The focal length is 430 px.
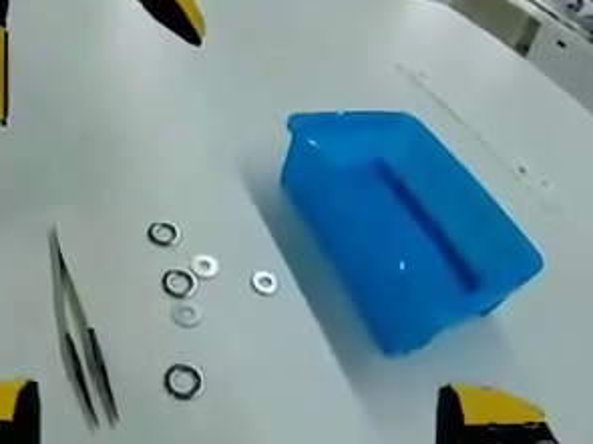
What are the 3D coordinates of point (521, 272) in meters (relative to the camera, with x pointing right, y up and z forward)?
(0.150, -0.034, 0.252)

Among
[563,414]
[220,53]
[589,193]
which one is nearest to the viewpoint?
[563,414]

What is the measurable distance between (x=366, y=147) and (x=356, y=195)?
4.3 centimetres

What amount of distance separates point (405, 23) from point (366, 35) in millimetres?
206

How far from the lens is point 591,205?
1.511 feet

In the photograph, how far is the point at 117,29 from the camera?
42.7 cm

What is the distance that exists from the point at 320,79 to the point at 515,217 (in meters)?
0.255

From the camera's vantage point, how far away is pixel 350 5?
0.754 m

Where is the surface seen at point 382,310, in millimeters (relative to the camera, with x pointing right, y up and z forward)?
(48, -49, 229)

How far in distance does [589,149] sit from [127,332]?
2.520ft

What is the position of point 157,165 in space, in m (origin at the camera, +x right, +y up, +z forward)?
(-0.097, 0.039, 0.286)

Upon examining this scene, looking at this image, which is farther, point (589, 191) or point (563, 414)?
point (589, 191)

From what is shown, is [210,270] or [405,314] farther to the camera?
[210,270]

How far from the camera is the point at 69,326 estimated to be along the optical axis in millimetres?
186

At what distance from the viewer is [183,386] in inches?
7.34

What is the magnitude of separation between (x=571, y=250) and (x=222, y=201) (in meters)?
0.350

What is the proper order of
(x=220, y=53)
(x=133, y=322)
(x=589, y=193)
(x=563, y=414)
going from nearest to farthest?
1. (x=133, y=322)
2. (x=563, y=414)
3. (x=220, y=53)
4. (x=589, y=193)

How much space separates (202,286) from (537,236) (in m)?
0.319

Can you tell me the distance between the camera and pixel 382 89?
487mm

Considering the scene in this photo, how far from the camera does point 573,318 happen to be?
0.301m

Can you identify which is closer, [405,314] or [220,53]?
[405,314]

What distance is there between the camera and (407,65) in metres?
0.576

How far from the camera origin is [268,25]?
0.540 m
